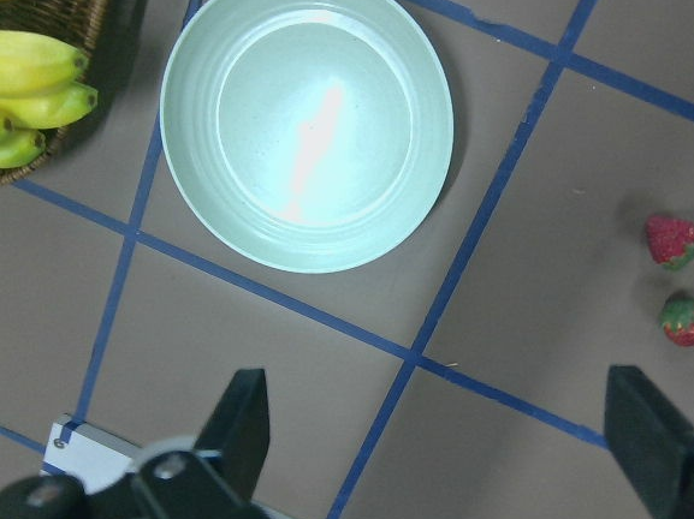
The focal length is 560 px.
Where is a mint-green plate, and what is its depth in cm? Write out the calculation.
Position in the image: (306, 102)
Edges: (170, 165), (443, 74)
Size in pixels = √((443 − 170)² + (165 − 74)²) = 288 px
Real size ≈ 19.4 cm
Distance = focal length × real size / size in pixels = 560 × 19.4 / 288 = 37.7 cm
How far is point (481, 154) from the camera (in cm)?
37.9
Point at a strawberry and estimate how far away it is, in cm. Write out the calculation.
Position in the image: (675, 239)
Edges: (675, 219), (675, 269)
Size in pixels = 269 − 219 = 50 px
Real size ≈ 3.2 cm
Distance = focal length × real size / size in pixels = 560 × 3.2 / 50 = 35.8 cm
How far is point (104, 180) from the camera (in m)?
0.424
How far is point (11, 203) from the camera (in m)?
0.441
